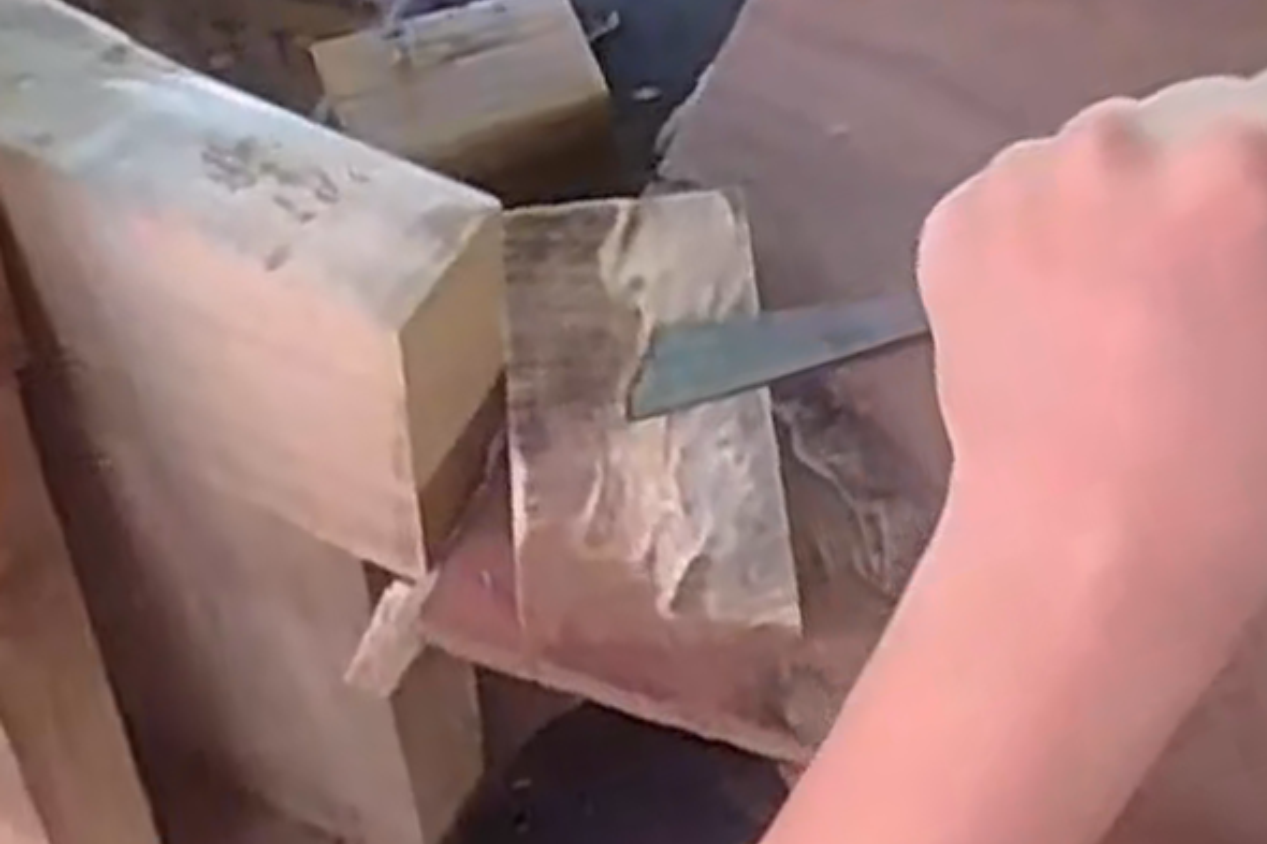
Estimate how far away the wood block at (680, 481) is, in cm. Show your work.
Endpoints: (618, 199), (661, 642)
Real size ≈ 10.3 cm
Size in pixels = √((661 − 618)² + (642 − 199)²) = 445 px
Focal length ≈ 1670 px
Distance from the camera = focal length × real size ÷ size in pixels = 1670 × 10.3 ÷ 445 = 38.7 cm
